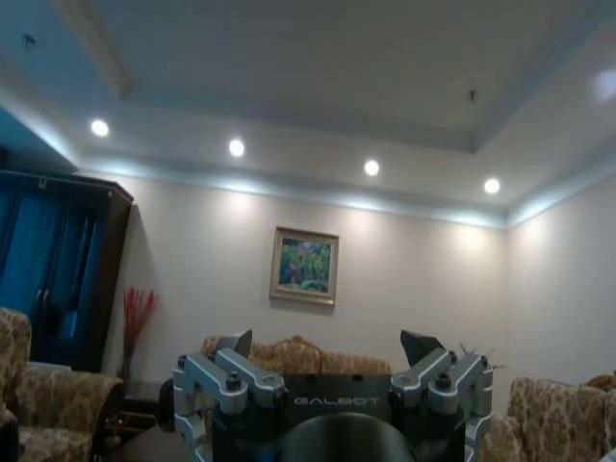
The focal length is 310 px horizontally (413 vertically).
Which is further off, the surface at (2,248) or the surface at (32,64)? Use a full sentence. Between the surface at (2,248) and the surface at (32,64), the object deeper in the scene is the surface at (2,248).
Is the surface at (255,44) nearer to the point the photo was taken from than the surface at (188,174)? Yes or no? Yes
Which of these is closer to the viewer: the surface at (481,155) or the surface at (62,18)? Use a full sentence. From the camera's viewpoint, the closer of the surface at (481,155) and the surface at (62,18) is the surface at (62,18).
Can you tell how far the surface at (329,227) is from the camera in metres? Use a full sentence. The range from the camera to the surface at (329,227) is 4.0 m.
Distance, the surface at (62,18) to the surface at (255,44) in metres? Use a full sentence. The direct distance between the surface at (62,18) and the surface at (255,44) works out to 1.4 m.
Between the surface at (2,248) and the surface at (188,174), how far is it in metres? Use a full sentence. The distance from the surface at (188,174) to the surface at (2,248) is 2.0 m.
